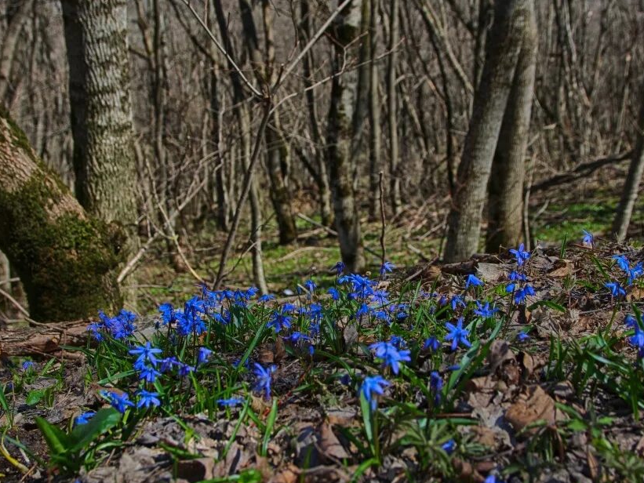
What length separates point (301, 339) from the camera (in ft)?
9.35

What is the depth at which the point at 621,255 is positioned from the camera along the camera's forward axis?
3427mm

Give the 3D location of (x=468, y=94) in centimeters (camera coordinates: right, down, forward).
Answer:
(307, -308, 1412)

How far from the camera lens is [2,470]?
247 centimetres

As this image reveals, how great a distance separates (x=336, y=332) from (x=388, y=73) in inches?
420

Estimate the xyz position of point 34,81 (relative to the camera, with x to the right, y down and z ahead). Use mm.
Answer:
(-6275, -3485, 15005)

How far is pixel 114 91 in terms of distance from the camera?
19.0ft

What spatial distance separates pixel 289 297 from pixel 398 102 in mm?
14440

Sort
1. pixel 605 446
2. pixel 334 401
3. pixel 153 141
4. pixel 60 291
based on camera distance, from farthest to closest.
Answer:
pixel 153 141, pixel 60 291, pixel 334 401, pixel 605 446

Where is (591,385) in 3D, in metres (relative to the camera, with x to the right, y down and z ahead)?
(0.97, 0.52, 2.41)

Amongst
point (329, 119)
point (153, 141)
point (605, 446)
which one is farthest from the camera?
point (153, 141)

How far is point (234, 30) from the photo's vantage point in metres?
17.8

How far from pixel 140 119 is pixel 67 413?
16.9 m

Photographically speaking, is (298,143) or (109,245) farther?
(298,143)

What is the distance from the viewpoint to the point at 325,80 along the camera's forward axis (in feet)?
16.7

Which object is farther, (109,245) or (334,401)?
(109,245)

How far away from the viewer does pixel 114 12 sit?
18.7 ft

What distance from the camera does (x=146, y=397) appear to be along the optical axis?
232 centimetres

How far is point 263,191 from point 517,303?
1577 centimetres

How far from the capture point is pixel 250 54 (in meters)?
10.5

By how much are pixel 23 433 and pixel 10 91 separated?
29.9ft

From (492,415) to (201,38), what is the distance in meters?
16.6

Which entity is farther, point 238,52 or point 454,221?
point 238,52
